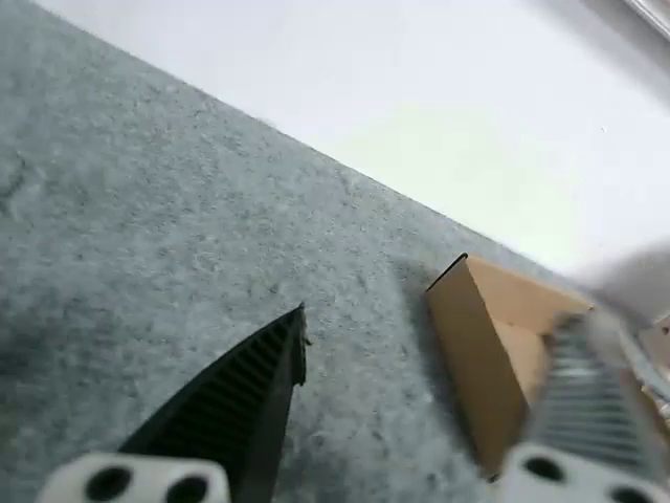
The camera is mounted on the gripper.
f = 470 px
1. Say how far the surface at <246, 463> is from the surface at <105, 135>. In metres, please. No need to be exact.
Roughly 0.29 m.
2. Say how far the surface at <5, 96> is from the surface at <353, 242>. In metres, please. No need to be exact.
Roughly 0.25 m.
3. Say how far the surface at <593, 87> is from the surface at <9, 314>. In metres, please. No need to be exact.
Roughly 0.47 m.
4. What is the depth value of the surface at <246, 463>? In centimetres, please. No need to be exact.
8 cm from the camera.
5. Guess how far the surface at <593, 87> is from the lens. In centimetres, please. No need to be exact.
That's 43 cm.
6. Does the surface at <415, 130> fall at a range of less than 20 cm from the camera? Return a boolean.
false
